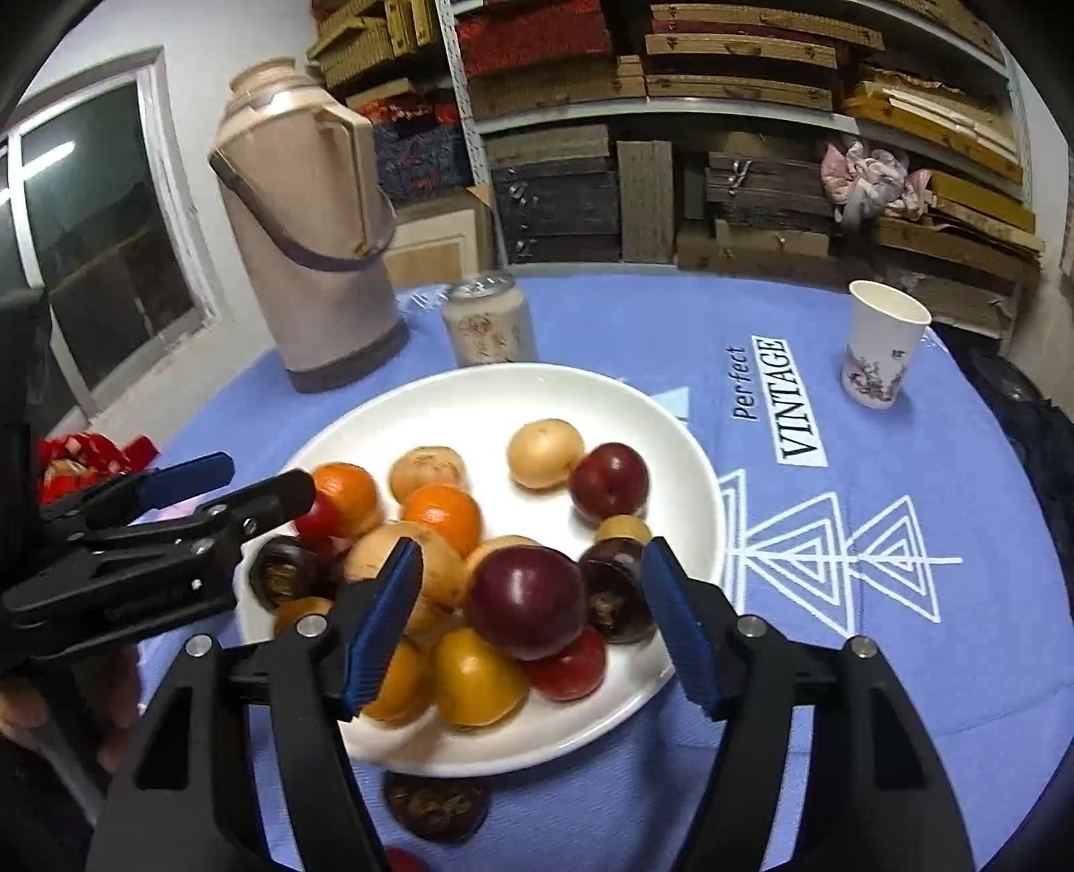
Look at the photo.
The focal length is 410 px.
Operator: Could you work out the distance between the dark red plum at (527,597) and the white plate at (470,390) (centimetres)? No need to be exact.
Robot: 20 cm
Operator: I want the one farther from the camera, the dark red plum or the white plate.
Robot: The white plate
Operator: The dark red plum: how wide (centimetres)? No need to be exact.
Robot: 4 cm
